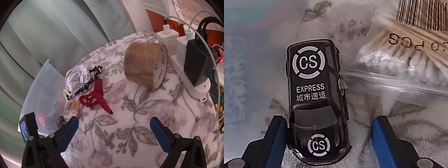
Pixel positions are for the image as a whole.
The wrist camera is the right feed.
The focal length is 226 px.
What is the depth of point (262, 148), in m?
0.09
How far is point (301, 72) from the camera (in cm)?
12.6
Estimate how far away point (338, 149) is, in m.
0.11
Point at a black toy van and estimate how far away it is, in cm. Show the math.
Position in the image: (316, 101)
Endpoints: (289, 105), (346, 100)
Size in the image = √((346 - 289)² + (105 - 100)²) = 57 px
Actual size ≈ 3.1 cm
Distance = focal length · actual size / size in the image = 226 · 3.1 / 57 = 12.3 cm
